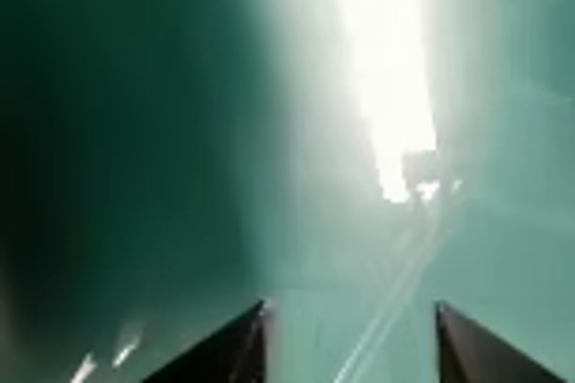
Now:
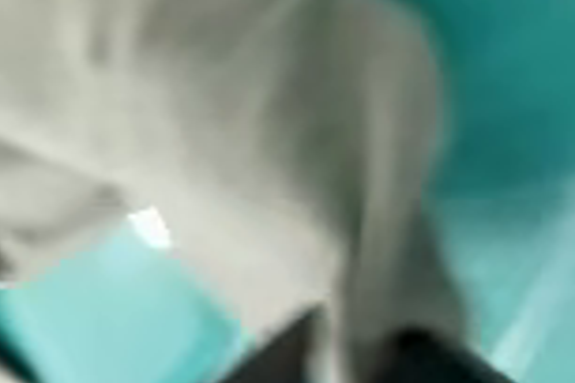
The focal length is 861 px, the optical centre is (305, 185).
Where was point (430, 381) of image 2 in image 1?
on the gripper
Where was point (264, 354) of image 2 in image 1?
on the gripper
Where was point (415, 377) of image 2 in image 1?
on the gripper
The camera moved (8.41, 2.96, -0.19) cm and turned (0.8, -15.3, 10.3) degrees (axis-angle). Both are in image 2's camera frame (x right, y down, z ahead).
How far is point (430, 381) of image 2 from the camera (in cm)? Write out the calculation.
Match in image 1: it moves with the camera, so can't triangulate
Estimated depth ≈ 12.7 cm
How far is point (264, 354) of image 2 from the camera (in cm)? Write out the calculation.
Match in image 1: it moves with the camera, so can't triangulate
Estimated depth ≈ 13.9 cm
